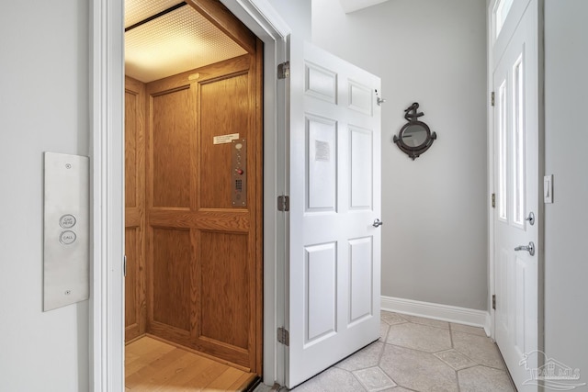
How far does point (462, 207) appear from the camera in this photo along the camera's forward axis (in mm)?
2607

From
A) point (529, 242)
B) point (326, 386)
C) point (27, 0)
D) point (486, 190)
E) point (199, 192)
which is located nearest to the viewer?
point (27, 0)

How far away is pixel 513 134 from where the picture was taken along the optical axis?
1.79 meters

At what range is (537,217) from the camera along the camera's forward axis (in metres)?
1.33

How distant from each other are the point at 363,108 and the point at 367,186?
60 cm

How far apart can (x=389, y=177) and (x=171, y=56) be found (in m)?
2.20

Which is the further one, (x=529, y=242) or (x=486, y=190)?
(x=486, y=190)

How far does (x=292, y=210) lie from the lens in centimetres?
167

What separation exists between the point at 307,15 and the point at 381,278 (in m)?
2.47

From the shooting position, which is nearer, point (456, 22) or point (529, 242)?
point (529, 242)

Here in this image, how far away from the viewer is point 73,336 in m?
0.69

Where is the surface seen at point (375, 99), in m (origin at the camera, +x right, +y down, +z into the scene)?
(0.66, -0.78, 2.31)

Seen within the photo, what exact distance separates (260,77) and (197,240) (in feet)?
3.98

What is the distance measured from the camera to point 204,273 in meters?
2.07

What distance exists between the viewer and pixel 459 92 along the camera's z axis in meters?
2.62

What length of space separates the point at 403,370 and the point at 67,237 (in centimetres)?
204

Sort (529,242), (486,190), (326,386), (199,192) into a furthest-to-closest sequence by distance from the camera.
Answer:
(486,190) > (199,192) > (326,386) > (529,242)

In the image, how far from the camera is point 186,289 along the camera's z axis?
2.17 meters

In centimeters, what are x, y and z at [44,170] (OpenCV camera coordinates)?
(-56, -6, 64)

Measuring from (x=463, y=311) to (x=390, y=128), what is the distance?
1855mm

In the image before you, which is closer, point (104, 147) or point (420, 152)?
point (104, 147)

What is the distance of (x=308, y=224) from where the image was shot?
5.82ft

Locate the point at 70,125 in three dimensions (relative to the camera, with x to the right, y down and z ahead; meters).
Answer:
(-0.54, -0.17, 0.69)
